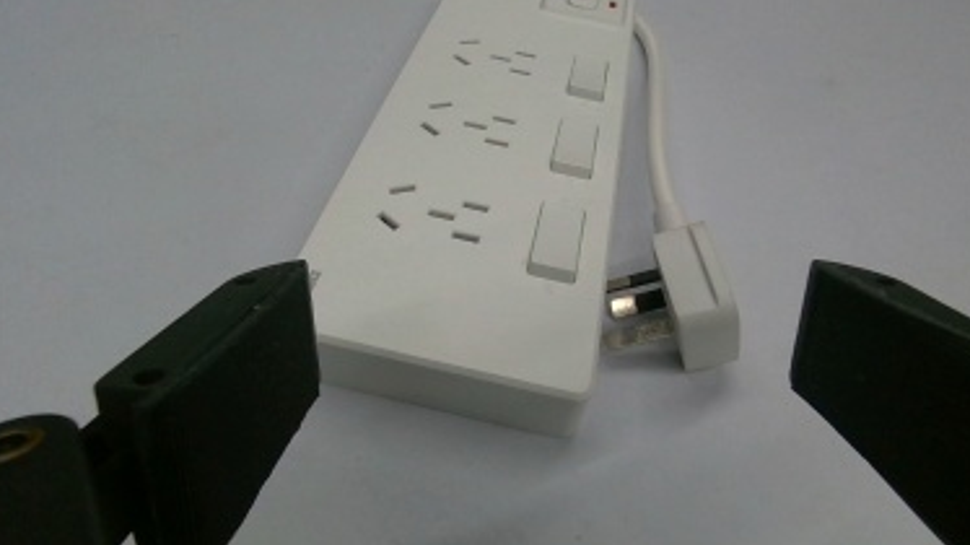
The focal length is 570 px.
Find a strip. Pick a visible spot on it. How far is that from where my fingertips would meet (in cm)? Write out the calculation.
Where the fingertips would meet: pixel (569, 293), depth ≈ 11.2 cm
Strip: pixel (473, 216), depth ≈ 17.0 cm
Forward = object depth − fingertip depth = 17.0 − 11.2 = 5.8 cm
Right of the fingertips ≈ -2.4 cm
Down from the fingertips ≈ -2.2 cm
Straight-line distance = √(forward² + right² + down²) = √(5.8² + (-2.4)² + (-2.2)²) = 6.7 cm
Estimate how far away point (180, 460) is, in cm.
6.3
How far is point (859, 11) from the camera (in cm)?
34.0
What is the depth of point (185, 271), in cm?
17.5
